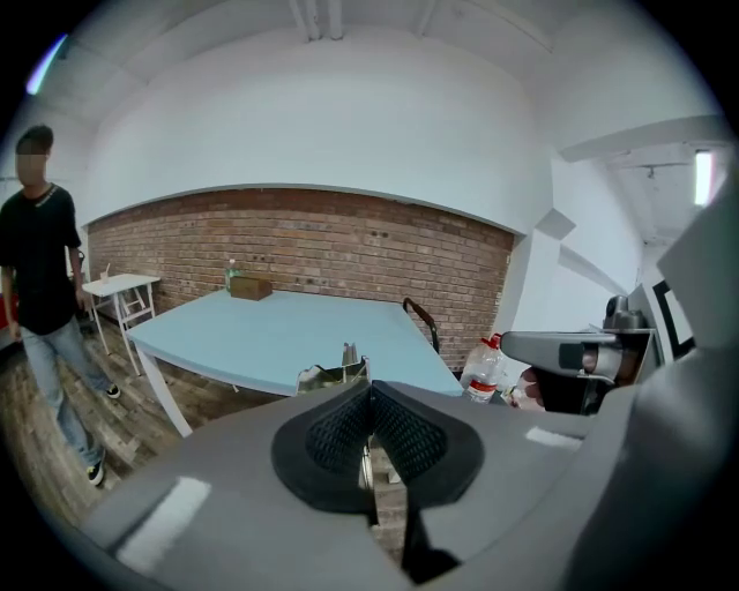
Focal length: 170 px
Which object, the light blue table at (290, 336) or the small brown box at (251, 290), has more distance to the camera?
The small brown box.
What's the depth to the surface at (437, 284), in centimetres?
115.3 centimetres.
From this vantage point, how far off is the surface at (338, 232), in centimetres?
102.0 centimetres.
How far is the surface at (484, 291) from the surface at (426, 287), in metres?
0.499 metres.
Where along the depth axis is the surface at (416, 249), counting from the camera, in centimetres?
108.4 centimetres.
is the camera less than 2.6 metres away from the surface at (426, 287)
Yep.
